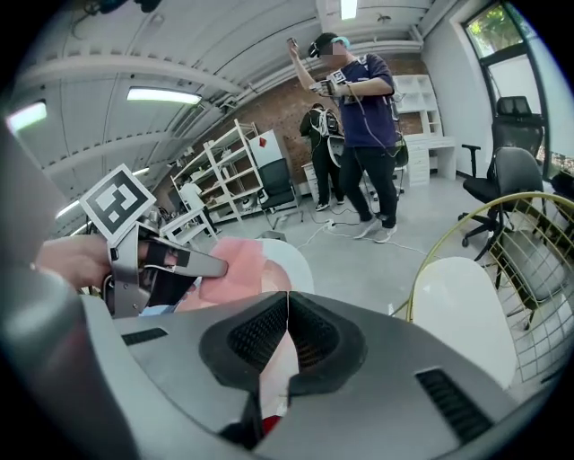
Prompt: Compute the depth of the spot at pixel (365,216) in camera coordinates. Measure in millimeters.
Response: About 1241 mm.

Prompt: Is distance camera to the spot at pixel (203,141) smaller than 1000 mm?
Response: No.

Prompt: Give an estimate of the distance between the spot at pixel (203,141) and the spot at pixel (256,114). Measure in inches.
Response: About 69.9 in.

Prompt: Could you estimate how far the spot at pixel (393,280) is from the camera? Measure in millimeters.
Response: About 746 mm.

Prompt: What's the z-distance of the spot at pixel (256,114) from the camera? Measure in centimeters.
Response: About 234.9 cm.

